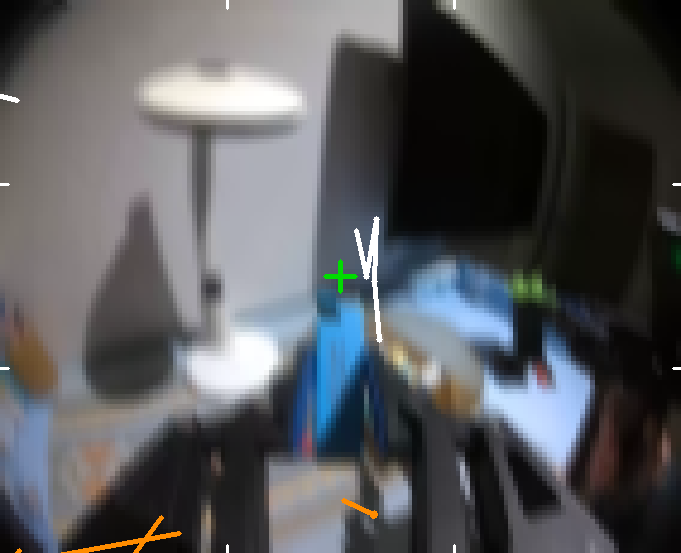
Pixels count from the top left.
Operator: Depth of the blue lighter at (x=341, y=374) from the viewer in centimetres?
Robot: 11.2 centimeters
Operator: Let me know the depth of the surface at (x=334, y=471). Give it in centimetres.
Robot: 25.6 centimeters
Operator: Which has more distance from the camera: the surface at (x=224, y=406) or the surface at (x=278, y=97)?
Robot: The surface at (x=224, y=406)
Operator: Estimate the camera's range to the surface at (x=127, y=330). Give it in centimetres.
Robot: 35.3 centimeters
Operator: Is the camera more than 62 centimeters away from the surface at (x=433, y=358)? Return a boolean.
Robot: False
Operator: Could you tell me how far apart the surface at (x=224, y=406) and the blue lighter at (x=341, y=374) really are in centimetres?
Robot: 29.6 centimeters
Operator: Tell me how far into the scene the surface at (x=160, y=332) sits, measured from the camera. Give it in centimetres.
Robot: 39.6 centimeters
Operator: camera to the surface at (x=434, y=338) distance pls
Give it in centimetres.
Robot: 43.7 centimeters
